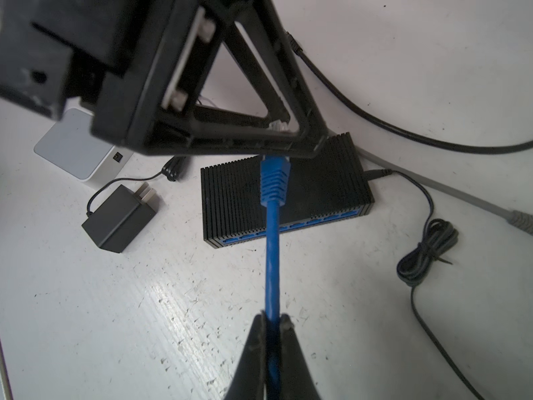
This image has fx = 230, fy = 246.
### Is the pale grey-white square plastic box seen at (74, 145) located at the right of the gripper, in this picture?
no

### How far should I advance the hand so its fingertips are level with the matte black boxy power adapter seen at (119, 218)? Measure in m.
0.113 m

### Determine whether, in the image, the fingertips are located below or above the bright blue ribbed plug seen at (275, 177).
below

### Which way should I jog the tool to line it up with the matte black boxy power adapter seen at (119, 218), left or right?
left

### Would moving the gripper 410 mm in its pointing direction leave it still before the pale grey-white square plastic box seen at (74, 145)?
no

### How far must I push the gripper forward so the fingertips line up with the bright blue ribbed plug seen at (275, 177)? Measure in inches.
1.8 in

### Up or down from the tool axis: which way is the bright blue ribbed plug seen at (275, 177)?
up

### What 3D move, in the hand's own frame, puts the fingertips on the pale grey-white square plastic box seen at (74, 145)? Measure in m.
0.218 m to the left; 0.022 m up; 0.189 m forward

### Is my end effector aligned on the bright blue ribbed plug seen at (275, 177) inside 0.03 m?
no

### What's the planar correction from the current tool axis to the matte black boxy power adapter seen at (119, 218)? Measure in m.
0.136 m to the left; 0.021 m down

